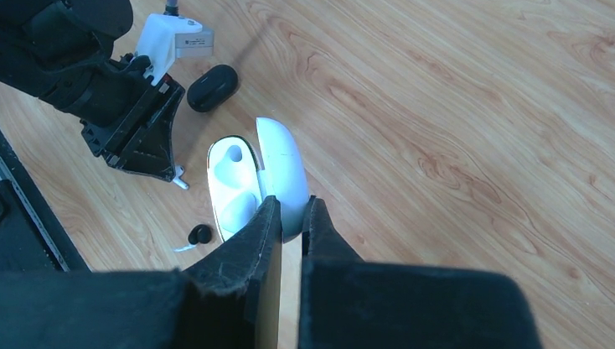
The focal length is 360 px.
the spot at <328, 309> vs the open white case near <238, 185>, which is further away open white case near <238, 185>
the spot at <319, 2> vs the spot at <328, 242>, which is further away spot at <319, 2>
the spot at <344, 71> vs the spot at <440, 256>, which is further away spot at <344, 71>
the depth at the spot at <153, 165> (inches)? A rough figure will do. Just the number. 15
